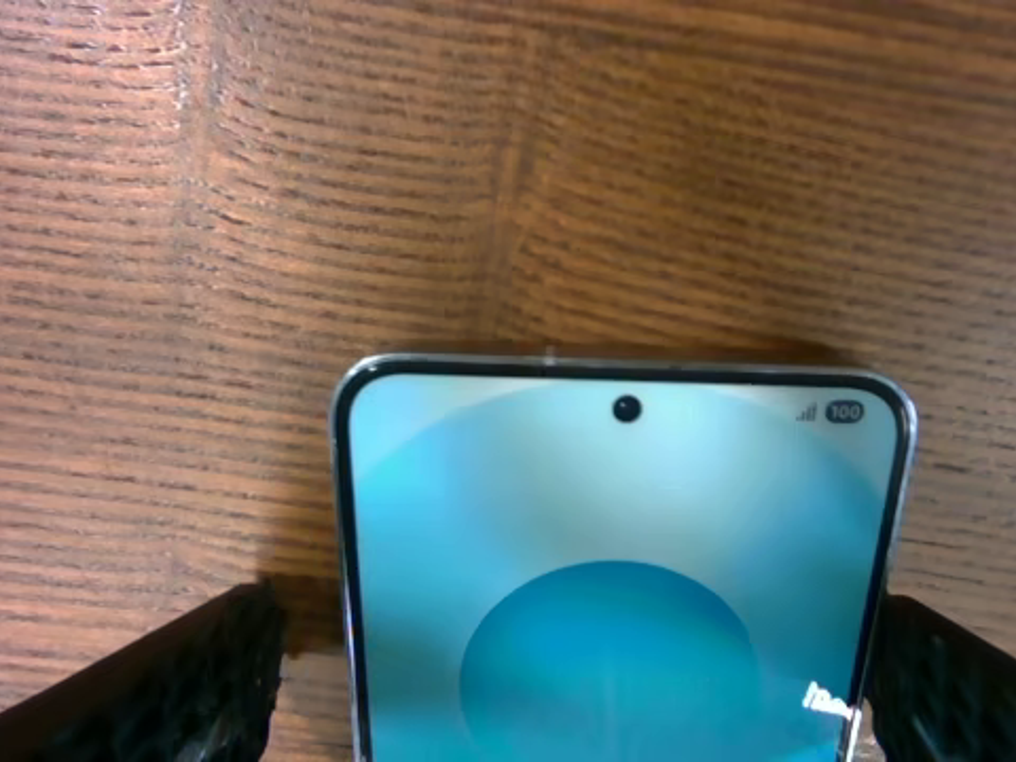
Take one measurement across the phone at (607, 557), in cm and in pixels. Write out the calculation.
True size ≈ 7.1 cm
Edges: (341, 557), (890, 557)
Apparent size = 890 - 341 = 549 px
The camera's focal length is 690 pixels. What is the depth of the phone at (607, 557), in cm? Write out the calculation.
Distance = focal length · true size / apparent size = 690 · 7.1 / 549 = 8.9 cm
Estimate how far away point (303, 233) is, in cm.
8.4
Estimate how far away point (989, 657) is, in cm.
7.3
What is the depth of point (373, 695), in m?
0.09
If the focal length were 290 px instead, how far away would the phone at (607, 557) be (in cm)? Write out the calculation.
Distance = focal length · true size / apparent size = 290 · 7.1 / 549 = 3.8 cm
